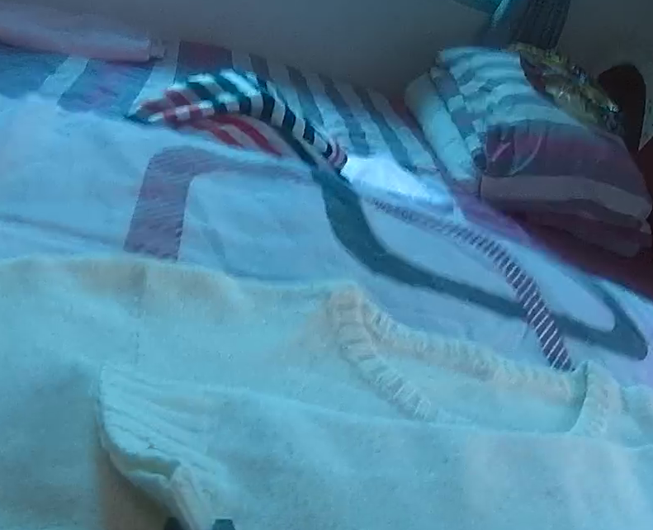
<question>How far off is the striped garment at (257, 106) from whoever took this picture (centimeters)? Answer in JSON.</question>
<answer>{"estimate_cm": 81.3}</answer>
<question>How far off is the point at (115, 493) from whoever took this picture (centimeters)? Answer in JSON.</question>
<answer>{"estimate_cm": 15.0}</answer>
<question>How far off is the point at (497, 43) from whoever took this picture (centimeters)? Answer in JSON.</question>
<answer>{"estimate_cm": 180.9}</answer>
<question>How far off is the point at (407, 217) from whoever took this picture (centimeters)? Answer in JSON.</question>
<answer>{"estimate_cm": 40.0}</answer>
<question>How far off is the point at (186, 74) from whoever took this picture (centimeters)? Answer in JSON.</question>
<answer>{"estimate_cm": 139.4}</answer>
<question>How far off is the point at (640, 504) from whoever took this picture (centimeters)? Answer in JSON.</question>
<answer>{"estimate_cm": 24.8}</answer>
